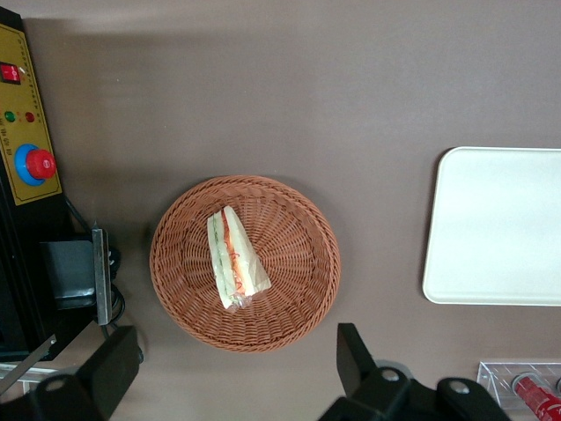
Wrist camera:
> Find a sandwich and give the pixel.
x=233, y=257
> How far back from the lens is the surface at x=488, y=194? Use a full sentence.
Seen from the camera, the surface at x=488, y=194 lies at a depth of 21.3 inches.
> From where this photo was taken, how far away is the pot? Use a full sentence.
I can't see the pot here.
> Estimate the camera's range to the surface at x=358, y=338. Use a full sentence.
The scene depth at the surface at x=358, y=338 is 5.1 inches.
